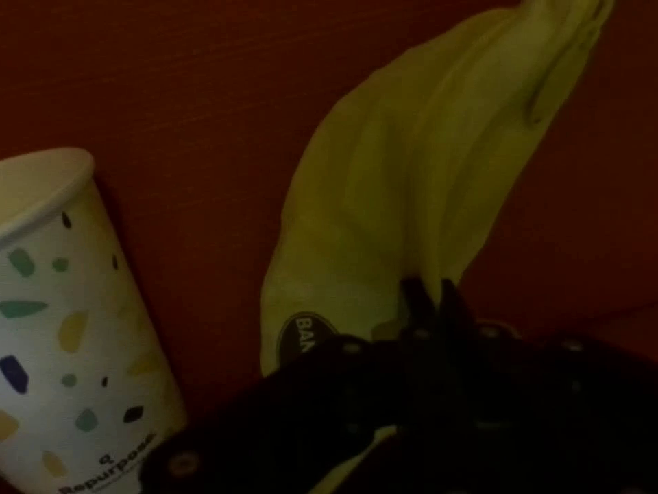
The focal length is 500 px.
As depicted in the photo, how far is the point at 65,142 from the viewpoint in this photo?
19.4 centimetres

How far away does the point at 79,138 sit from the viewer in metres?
0.195

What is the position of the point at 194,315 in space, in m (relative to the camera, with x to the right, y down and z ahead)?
(-0.060, 0.031, 0.226)

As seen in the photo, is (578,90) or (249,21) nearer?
(249,21)

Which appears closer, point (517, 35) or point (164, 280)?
point (517, 35)

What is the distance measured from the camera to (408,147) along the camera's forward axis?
0.516ft

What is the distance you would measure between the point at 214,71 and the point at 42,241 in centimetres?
9.2

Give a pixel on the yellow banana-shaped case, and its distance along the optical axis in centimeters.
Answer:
[371, 179], 16.9 centimeters

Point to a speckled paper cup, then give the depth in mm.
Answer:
(34, 330), 143 mm

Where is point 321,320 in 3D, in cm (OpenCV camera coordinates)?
(-0.3, 2.7, 18.3)

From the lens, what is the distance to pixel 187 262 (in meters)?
0.218

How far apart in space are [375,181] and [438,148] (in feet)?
0.087

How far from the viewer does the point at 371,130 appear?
6.59 inches

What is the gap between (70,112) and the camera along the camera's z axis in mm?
191

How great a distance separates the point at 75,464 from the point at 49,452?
0.036 feet

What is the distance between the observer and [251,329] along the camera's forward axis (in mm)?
233

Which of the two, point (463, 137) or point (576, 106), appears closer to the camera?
point (463, 137)

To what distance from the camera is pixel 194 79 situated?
0.194 metres

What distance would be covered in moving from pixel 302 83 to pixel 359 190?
58 millimetres
